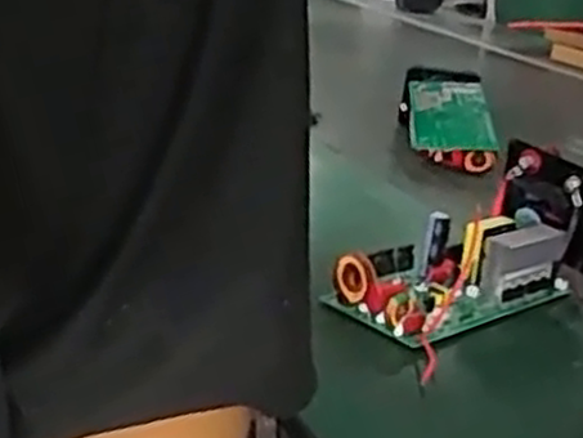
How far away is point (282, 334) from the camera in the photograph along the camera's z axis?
32.0 cm

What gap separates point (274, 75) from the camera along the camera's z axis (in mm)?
279

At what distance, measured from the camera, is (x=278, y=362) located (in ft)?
1.06

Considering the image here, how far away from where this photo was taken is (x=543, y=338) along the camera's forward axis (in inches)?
27.99

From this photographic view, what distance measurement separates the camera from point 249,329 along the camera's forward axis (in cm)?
31.1

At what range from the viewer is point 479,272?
71.4cm

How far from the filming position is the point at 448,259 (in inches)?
28.97

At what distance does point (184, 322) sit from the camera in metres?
0.29

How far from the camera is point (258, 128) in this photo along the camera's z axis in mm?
286
